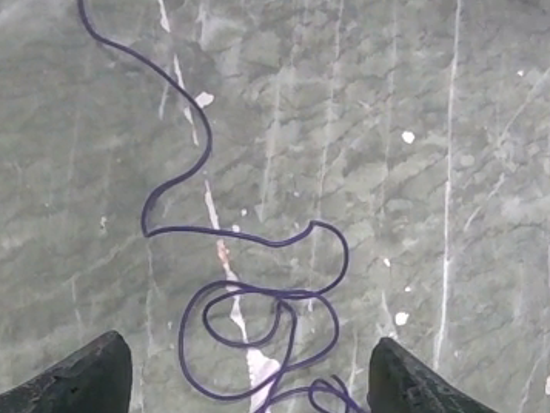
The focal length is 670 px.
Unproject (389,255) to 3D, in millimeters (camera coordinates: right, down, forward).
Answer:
(57, 25, 332)

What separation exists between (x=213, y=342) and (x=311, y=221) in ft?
0.25

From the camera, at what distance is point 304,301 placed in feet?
1.01

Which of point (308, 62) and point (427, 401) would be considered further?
point (308, 62)

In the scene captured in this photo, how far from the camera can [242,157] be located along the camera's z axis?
30.8 centimetres

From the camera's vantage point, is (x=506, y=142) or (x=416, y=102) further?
(x=506, y=142)

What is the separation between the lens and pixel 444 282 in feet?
1.13

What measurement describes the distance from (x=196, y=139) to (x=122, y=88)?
0.125 ft

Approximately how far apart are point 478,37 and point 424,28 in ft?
0.13

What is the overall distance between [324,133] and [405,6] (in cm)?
9.4

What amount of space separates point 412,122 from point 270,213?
3.93 inches

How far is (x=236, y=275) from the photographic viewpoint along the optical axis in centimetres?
29.5

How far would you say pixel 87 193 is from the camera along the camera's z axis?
0.27 m

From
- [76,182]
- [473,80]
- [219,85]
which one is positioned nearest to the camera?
[76,182]

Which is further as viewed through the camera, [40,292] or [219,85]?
[219,85]

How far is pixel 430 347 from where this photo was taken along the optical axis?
332 mm

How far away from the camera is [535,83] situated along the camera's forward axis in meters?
0.40

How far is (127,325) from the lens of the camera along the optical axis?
0.885 feet

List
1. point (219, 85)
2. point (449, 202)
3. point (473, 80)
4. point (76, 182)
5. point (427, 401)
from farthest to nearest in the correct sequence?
point (473, 80) > point (449, 202) > point (219, 85) > point (76, 182) > point (427, 401)

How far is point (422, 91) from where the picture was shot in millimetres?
363

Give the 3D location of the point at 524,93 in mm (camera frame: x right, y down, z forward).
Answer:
(147, -66, 397)

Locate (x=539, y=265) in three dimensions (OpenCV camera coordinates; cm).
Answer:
(15.1, 3.4, 37.6)

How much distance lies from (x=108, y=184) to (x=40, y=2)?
80 millimetres
